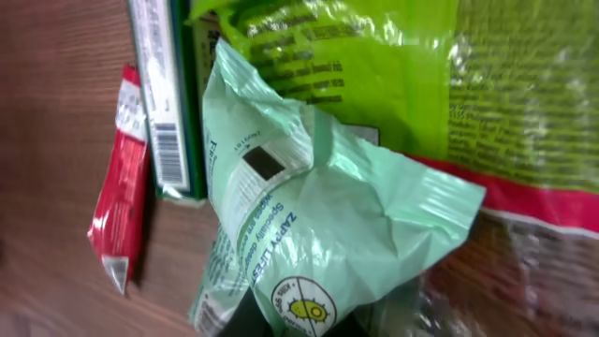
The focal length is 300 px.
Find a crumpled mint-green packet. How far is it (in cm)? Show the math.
Pixel: (309, 206)
Endpoints: (254, 295), (348, 129)
Size in the image = sqrt((348 - 254)^2 + (295 - 129)^2) = 191 px
True size: about 4.4 cm
Depth = focal length * true size / size in the image = 300 * 4.4 / 191 = 6.9 cm
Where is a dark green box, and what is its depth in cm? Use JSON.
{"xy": [168, 103], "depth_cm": 11.0}
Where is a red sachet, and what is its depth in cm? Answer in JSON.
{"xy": [120, 197], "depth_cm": 17.0}
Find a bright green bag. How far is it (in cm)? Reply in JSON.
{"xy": [393, 84], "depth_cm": 8.0}
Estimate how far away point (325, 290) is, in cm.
6.1
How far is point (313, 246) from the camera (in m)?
0.06
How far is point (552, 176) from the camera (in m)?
0.08
